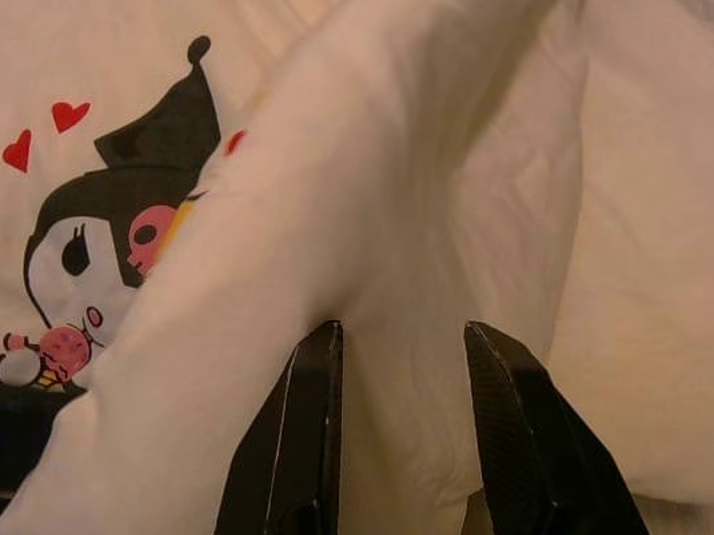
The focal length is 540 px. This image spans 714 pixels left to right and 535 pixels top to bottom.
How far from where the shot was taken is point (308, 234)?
0.374 ft

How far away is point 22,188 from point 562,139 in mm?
281

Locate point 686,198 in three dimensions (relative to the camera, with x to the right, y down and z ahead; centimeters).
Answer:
(15.6, -3.3, 25.8)

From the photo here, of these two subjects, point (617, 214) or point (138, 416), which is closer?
point (138, 416)

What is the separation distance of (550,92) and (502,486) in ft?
0.812

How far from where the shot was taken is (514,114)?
0.263m

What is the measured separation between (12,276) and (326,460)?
0.260 metres

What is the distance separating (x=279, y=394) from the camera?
83 mm

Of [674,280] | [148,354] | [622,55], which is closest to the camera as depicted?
[148,354]

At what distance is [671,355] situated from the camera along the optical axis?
238 millimetres

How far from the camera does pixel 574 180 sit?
0.269 m

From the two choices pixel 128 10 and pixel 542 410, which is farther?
pixel 128 10

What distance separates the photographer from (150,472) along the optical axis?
9.7 cm

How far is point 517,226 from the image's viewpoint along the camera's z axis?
236 mm

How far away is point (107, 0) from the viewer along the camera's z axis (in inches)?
14.67

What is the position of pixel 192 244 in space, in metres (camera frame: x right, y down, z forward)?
(-0.033, -0.004, 0.110)

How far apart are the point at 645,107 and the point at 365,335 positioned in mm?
243

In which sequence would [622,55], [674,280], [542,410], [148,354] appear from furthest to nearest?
[622,55], [674,280], [148,354], [542,410]

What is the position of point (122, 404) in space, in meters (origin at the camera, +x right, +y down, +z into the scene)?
(-0.044, 0.026, 0.101)

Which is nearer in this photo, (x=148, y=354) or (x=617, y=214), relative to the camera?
(x=148, y=354)

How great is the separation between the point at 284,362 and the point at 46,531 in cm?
5.2

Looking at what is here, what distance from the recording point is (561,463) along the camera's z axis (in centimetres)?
7.4

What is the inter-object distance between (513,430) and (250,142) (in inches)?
3.26
